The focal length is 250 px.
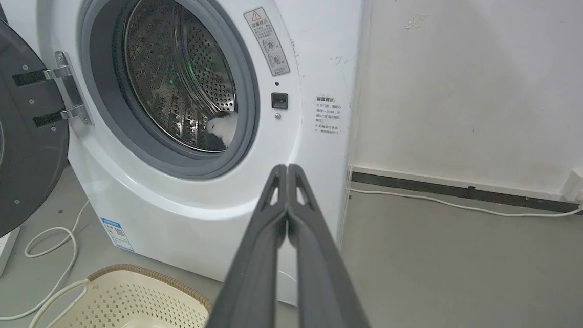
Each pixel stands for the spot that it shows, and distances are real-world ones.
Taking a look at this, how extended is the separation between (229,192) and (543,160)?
2.982 feet

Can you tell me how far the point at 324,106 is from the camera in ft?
0.991

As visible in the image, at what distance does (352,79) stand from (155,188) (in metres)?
0.455

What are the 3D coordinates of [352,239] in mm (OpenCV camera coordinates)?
(178, 218, 746)

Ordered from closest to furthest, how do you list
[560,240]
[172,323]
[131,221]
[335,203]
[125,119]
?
[335,203], [125,119], [172,323], [131,221], [560,240]

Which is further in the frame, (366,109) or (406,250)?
(366,109)

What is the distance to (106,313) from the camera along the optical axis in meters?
0.507

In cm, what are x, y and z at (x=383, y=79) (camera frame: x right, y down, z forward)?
(27.9, -26.0, 77.0)

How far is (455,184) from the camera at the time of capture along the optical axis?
84.8cm

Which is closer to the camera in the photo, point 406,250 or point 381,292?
point 381,292

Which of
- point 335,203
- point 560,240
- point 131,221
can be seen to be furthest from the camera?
point 560,240

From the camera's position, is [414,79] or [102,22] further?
[414,79]

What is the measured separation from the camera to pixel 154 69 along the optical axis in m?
0.517

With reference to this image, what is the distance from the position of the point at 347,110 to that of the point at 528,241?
785 mm

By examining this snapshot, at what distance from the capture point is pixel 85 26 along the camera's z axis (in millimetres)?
365

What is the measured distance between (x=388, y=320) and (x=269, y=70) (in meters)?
0.570

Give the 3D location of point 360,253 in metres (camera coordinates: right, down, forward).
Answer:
(0.188, 0.246, 0.706)

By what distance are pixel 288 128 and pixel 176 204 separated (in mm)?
317

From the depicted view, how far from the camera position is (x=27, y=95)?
0.384m

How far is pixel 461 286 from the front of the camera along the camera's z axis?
0.615 metres

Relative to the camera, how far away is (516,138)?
0.737 m

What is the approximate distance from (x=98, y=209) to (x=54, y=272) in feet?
0.819

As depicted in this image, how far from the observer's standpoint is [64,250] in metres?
0.706
